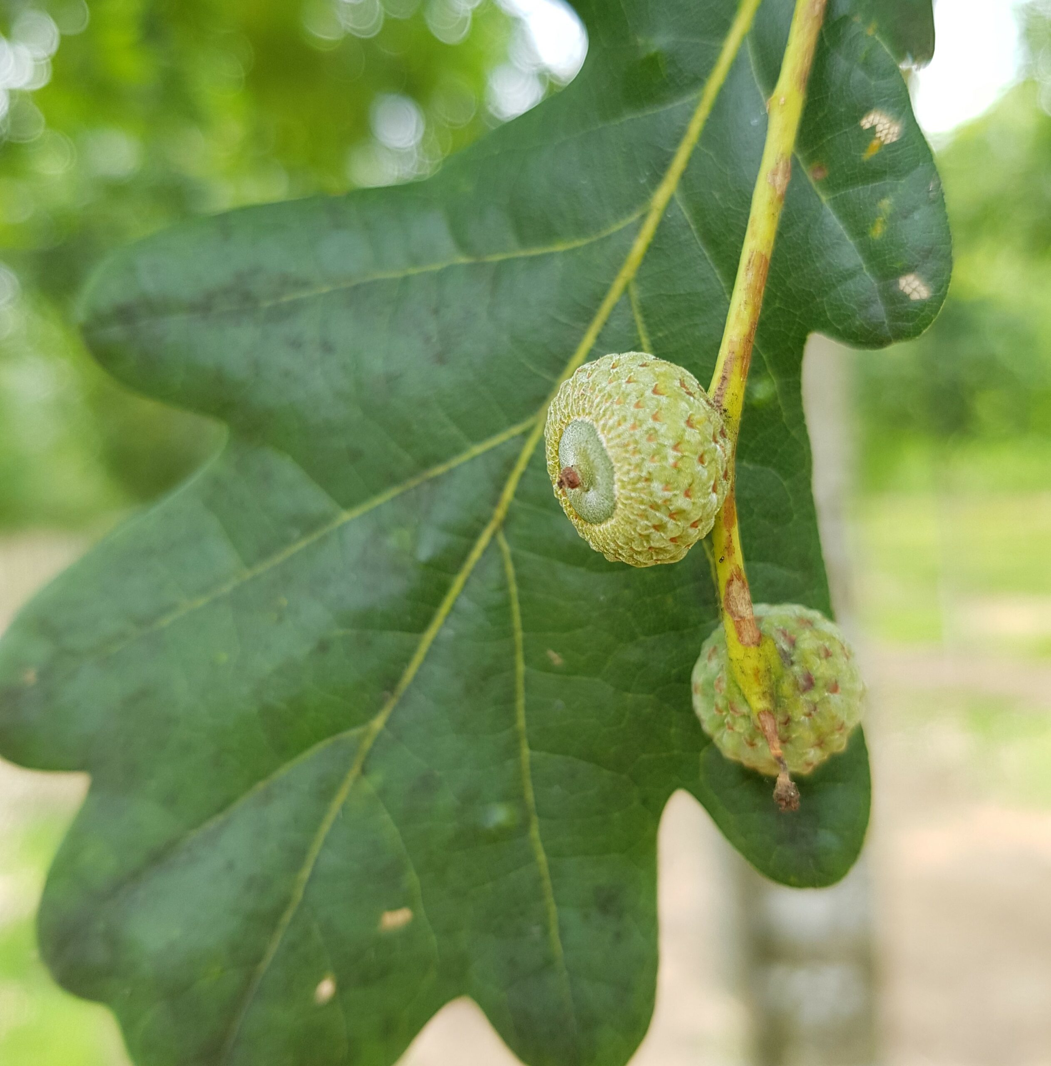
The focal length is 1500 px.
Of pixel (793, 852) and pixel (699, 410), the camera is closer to pixel (699, 410).
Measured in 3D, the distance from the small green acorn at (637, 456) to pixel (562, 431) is 0.8 centimeters.
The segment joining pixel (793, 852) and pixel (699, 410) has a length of 4.6 centimeters.
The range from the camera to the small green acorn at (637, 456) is 9.8 centimeters.
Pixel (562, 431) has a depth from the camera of 10.4 centimeters.
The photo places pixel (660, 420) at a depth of 9.8 centimeters.
